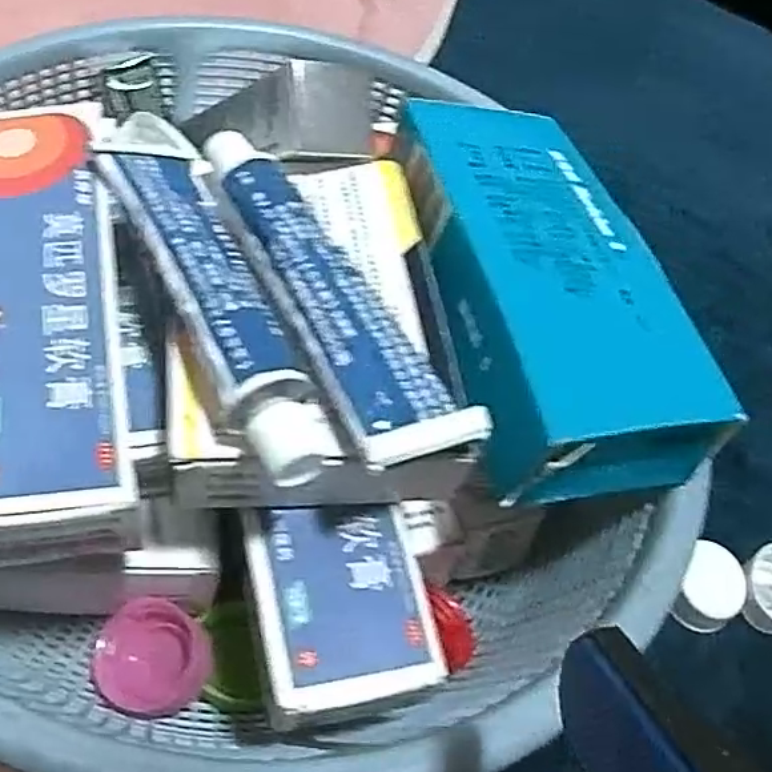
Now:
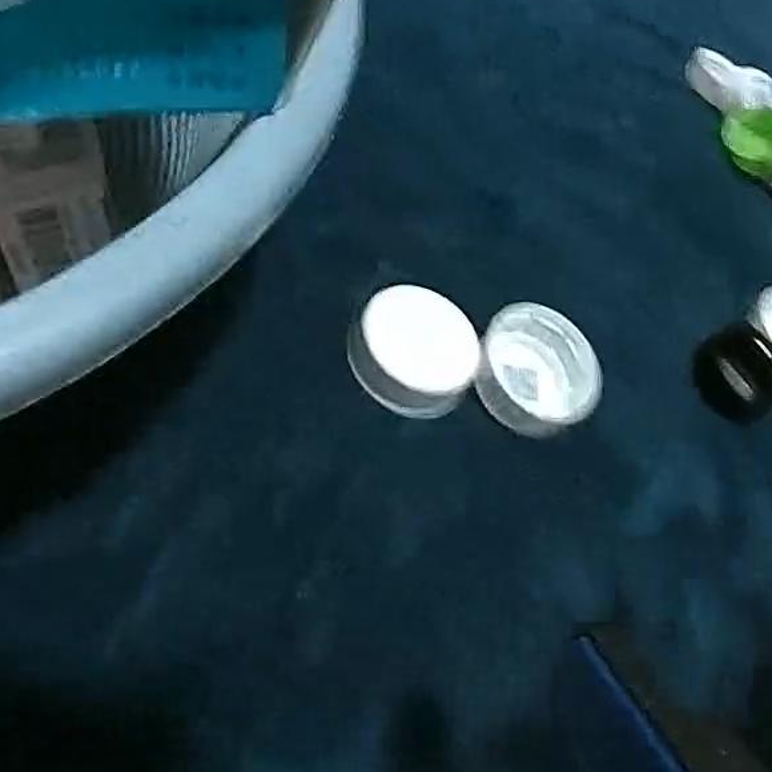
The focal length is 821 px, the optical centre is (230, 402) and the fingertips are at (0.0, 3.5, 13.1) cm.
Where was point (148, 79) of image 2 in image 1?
[627, 473]
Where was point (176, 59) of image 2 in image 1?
[646, 461]
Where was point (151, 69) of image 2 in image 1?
[631, 468]
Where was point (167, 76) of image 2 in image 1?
[638, 471]
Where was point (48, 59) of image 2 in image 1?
[580, 468]
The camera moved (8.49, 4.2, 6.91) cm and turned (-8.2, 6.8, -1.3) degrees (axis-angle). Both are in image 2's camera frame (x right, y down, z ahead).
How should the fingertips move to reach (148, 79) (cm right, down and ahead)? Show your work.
Match in image 1: (627, 473)
Lens distortion: too large to triangulate
Estimated depth ≈ 11.8 cm
Right of the camera ≈ -1.2 cm
Down from the camera ≈ -4.9 cm
Offset = (right, down, depth) - fingertips = (-1.2, -4.9, 11.8) - (0.0, 3.5, 13.1) = (-1.2, -8.4, -1.3) cm
Between the fingers? no
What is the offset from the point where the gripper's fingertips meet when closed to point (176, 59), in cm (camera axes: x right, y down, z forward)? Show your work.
Match in image 1: (646, 461)
Lens distortion: too large to triangulate
Estimated depth ≈ 11.6 cm
Right of the camera ≈ -0.8 cm
Down from the camera ≈ -5.2 cm
Offset = (right, down, depth) - fingertips = (-0.8, -5.2, 11.6) - (0.0, 3.5, 13.1) = (-0.8, -8.7, -1.5) cm
Between the fingers? no
